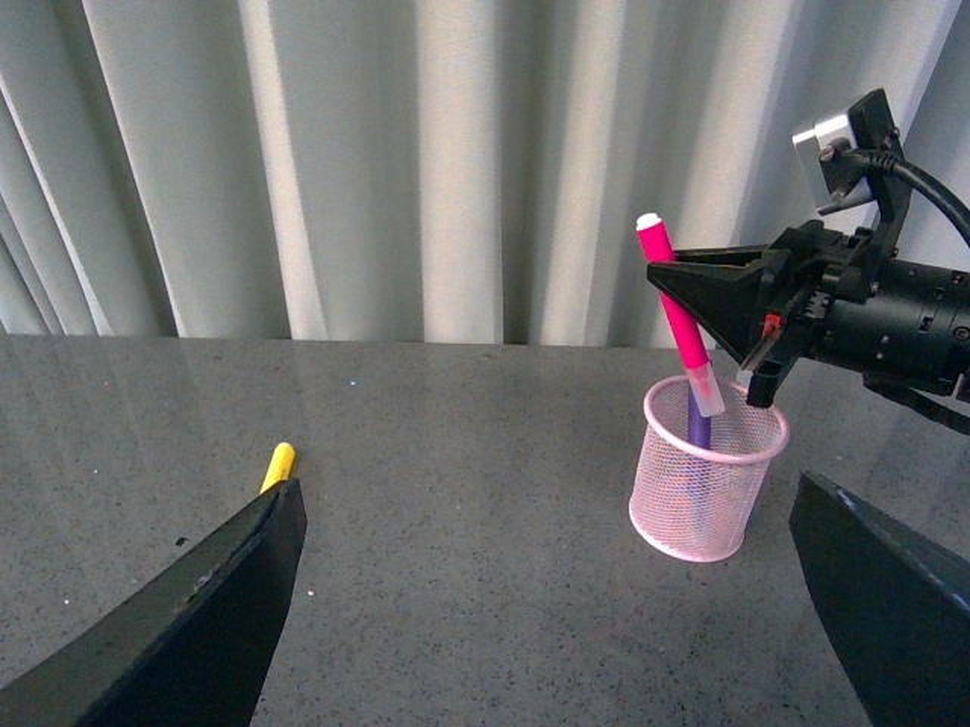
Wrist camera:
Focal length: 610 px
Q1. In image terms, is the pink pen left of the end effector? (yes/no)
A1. no

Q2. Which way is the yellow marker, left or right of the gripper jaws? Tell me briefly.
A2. Left, I think.

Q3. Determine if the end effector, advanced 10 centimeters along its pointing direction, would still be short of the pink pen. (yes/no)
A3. yes

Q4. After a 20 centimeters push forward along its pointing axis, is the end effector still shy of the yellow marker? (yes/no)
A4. yes

